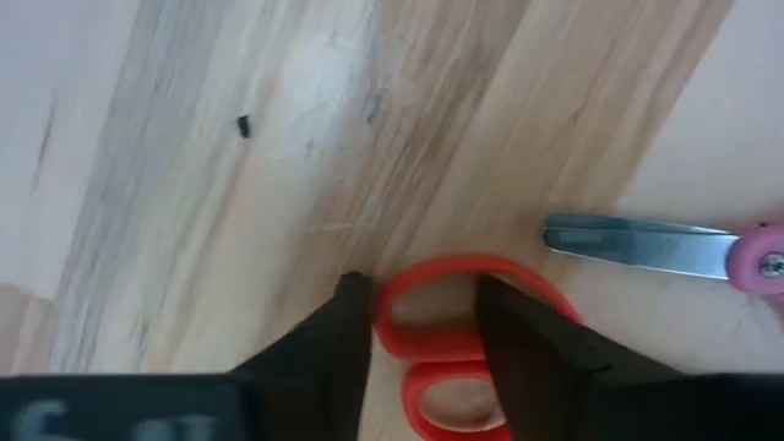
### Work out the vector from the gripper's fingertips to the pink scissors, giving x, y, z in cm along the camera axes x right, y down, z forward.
(5.9, -1.3, -1.4)

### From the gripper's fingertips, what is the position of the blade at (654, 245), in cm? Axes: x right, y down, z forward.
(5.3, -1.4, -1.4)

